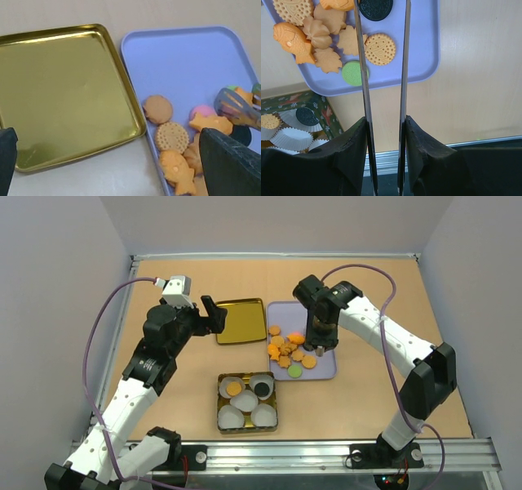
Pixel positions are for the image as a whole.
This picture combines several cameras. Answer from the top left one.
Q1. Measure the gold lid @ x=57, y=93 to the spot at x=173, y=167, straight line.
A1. 0.17 metres

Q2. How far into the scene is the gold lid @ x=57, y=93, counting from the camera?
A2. 0.42 metres

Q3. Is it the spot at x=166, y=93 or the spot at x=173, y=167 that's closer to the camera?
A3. the spot at x=173, y=167

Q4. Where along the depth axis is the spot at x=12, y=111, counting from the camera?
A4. 0.39 metres

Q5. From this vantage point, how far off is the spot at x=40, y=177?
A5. 0.38 metres

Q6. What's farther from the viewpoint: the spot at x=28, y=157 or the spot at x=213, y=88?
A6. the spot at x=213, y=88

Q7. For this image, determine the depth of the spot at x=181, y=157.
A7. 0.42 metres

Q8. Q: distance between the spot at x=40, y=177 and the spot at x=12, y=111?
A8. 0.09 metres

